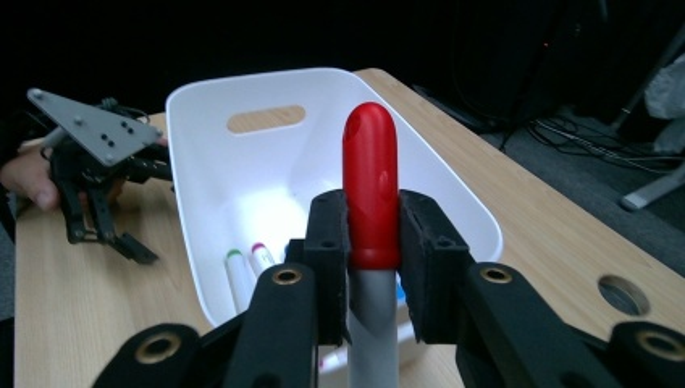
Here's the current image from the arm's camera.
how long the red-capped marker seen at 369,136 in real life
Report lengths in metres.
0.049 metres
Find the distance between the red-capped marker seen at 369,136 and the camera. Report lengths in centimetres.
10.0 centimetres
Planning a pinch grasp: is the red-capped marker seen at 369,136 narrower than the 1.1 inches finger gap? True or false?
true
